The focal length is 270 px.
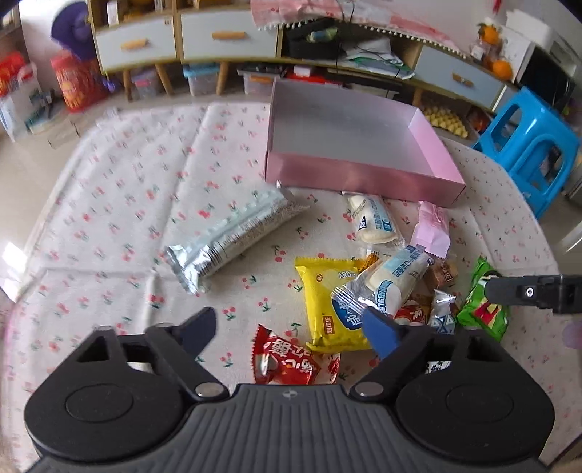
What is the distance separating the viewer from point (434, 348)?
81 millimetres

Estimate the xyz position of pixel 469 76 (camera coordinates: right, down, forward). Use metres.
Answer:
(0.765, -0.725, 0.781)

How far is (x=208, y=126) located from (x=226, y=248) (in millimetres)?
220

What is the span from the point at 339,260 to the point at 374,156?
194 millimetres

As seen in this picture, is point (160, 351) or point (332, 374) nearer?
point (160, 351)

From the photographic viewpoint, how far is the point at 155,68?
0.855 m

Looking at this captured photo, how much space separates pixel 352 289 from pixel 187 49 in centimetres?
105.0

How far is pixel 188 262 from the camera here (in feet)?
0.726

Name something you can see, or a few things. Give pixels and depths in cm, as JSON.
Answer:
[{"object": "red packet", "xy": [287, 360], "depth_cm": 16.9}, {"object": "empty pink box", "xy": [357, 175], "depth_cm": 27.9}, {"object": "cherry-print cloth", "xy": [120, 204], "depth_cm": 26.6}, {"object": "pink packet", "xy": [431, 229], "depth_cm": 23.7}, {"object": "yellow packet", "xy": [324, 302], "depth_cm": 20.3}, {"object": "green packet", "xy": [480, 306], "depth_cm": 18.6}]

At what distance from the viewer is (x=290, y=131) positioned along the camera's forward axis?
354 mm

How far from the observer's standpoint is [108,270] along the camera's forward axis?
8.80 inches

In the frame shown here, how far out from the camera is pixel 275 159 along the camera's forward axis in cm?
26.2

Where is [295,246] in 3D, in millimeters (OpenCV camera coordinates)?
(7, -1, 259)

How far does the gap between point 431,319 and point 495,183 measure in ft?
1.155

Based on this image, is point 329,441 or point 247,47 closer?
point 329,441

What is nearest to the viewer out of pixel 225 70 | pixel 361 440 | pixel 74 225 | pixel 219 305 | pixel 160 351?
pixel 361 440

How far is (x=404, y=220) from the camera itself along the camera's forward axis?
298 millimetres

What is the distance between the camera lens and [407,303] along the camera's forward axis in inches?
8.00
